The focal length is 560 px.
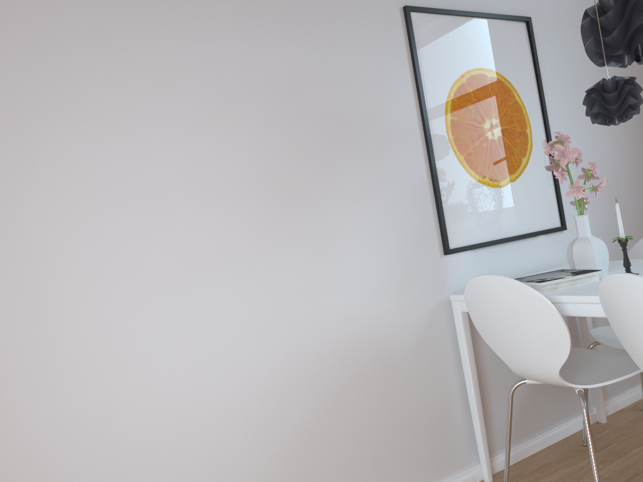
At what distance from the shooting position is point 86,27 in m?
1.69

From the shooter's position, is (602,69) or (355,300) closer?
(355,300)

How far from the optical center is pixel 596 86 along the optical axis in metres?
1.82

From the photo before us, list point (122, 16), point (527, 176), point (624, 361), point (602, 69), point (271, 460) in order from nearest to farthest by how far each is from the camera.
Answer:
point (122, 16) → point (271, 460) → point (624, 361) → point (527, 176) → point (602, 69)

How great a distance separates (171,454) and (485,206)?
5.33 feet

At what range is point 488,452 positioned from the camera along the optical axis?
2252 millimetres

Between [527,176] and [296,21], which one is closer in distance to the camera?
[296,21]

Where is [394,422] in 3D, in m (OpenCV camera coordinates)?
(0.34, 0.71, 2.11)

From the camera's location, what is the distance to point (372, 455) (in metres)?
2.05

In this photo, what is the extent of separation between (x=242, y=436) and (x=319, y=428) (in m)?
0.29

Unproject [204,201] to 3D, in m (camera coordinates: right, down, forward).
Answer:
(-0.33, -0.11, 1.82)

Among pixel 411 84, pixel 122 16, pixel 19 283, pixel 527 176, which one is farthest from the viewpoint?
pixel 527 176

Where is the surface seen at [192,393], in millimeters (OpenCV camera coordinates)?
(-352, 499, 1745)

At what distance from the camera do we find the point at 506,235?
98.3 inches

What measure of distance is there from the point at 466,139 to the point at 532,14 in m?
0.85

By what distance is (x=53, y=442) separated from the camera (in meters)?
1.54

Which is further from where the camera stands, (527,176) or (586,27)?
(527,176)

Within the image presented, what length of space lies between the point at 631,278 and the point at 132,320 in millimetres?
1381

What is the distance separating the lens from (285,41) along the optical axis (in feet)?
6.66

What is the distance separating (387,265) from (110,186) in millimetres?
1066

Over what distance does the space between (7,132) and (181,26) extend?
0.65m

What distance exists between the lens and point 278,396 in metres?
1.89

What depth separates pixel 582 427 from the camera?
262 cm
